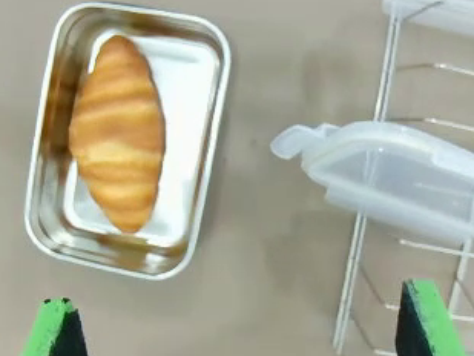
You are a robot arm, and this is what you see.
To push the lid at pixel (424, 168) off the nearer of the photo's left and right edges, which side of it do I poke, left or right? left
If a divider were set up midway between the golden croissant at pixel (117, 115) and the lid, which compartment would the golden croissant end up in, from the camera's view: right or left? left
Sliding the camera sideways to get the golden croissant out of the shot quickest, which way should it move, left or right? right
